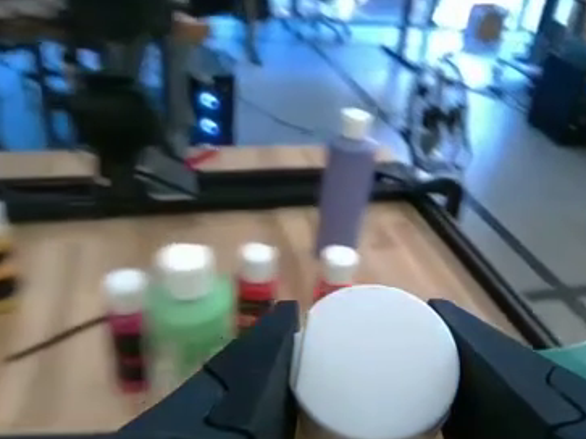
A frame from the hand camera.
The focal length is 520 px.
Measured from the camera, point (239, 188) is 66.8 centimetres away.
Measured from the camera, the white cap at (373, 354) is 8.5 centimetres away.
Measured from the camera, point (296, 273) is 55.2 centimetres away.
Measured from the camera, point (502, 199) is 256.5 centimetres away.
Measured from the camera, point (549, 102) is 323.3 centimetres away.
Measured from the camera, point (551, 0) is 399.6 centimetres away.
